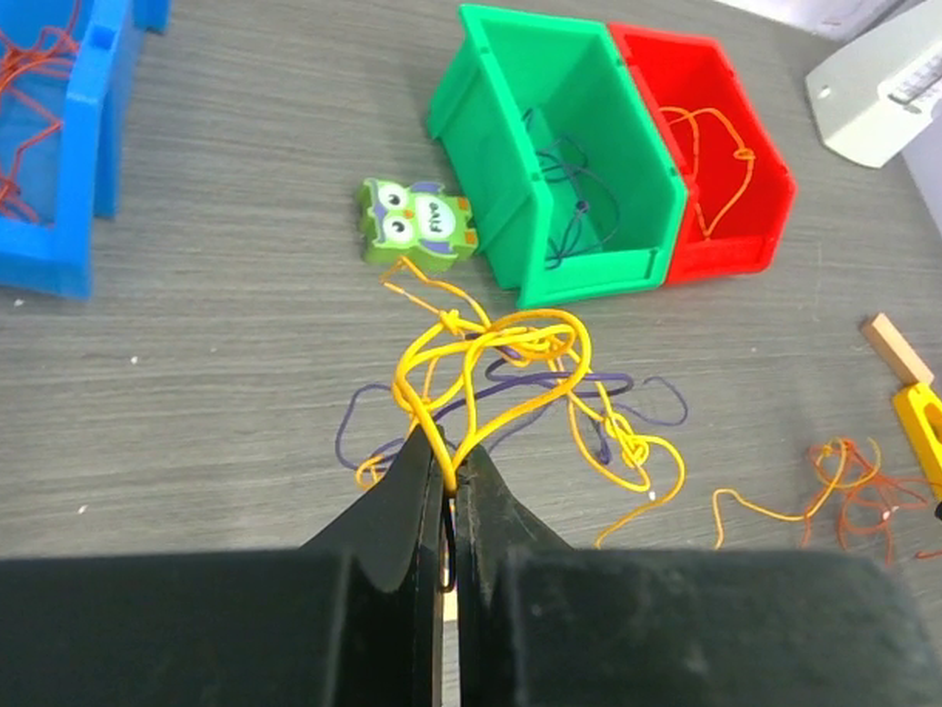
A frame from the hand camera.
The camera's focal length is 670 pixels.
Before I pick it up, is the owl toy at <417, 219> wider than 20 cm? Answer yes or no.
No.
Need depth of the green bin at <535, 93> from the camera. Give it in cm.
48.3 cm.
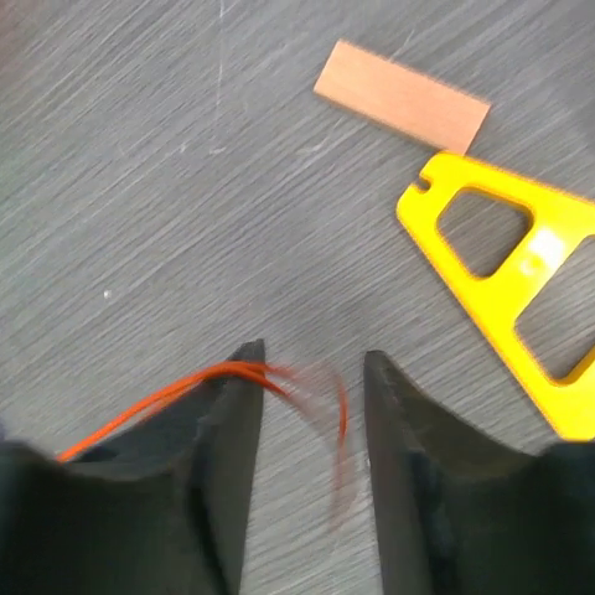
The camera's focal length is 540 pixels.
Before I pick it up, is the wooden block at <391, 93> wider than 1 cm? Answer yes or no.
Yes.
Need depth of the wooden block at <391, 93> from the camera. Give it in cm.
23.6 cm.
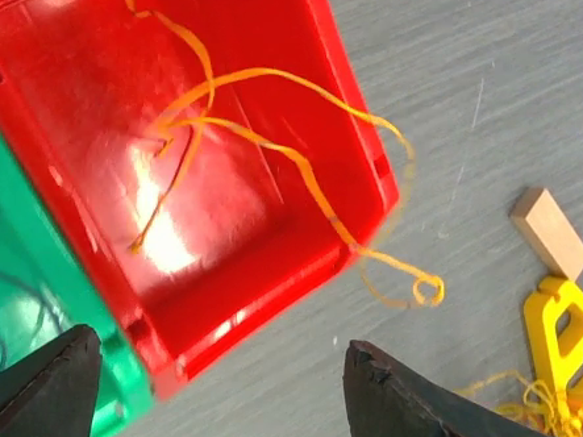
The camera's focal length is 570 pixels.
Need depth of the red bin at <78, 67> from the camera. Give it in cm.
23.7 cm.
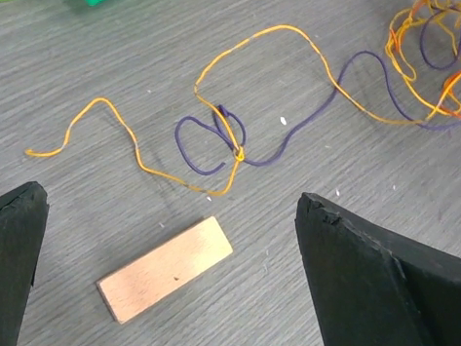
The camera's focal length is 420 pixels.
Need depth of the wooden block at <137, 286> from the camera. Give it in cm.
22.2 cm.
